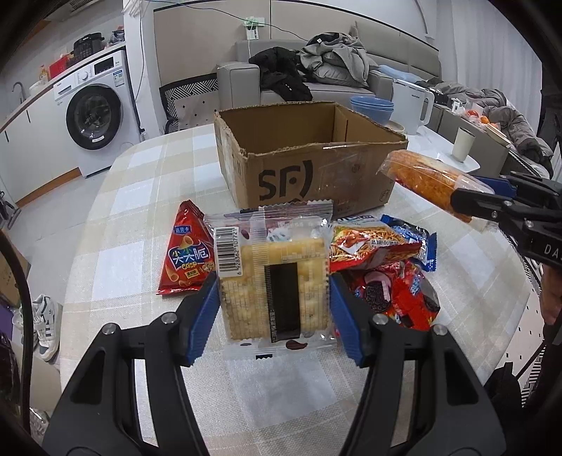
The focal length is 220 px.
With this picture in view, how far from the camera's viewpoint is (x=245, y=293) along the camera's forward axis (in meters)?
0.116

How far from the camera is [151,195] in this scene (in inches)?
14.48

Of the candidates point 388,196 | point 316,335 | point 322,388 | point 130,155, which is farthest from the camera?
point 130,155

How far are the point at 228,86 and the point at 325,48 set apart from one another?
108.7 cm

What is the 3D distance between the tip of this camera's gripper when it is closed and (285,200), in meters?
0.137

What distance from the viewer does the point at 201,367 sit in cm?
16.6

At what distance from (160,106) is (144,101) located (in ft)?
1.150

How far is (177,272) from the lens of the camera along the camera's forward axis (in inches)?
8.34

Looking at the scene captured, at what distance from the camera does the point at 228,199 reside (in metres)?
0.363

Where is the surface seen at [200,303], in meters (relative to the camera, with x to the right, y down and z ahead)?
(-0.034, 0.037, 0.088)

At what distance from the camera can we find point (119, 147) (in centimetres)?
145.1

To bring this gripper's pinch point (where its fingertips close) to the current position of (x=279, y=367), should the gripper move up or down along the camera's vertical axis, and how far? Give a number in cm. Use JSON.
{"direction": "down", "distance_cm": 10.8}

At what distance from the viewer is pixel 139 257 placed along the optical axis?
10.50 inches

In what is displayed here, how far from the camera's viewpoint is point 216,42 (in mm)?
1514

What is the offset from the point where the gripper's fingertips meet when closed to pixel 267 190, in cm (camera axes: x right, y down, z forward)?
(-0.8, -6.8, 10.4)

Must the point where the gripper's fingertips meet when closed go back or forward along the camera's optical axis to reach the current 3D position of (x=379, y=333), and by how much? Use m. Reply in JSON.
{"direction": "back", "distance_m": 0.063}

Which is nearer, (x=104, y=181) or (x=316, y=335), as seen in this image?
(x=316, y=335)

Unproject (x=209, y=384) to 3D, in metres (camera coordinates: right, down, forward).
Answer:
(-0.063, 0.156, 0.153)

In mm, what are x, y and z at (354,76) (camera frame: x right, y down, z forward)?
(790, -1436, 1676)

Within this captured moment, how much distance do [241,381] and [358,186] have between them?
27.7 cm

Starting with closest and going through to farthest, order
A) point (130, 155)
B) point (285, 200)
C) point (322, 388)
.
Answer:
point (322, 388)
point (285, 200)
point (130, 155)

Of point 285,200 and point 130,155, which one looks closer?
point 285,200

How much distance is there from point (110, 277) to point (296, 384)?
28.2 cm

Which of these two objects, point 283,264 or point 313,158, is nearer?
point 283,264

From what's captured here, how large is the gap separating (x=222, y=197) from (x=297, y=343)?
0.295m

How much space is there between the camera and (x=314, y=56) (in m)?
1.658

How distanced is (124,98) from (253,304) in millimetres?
1911
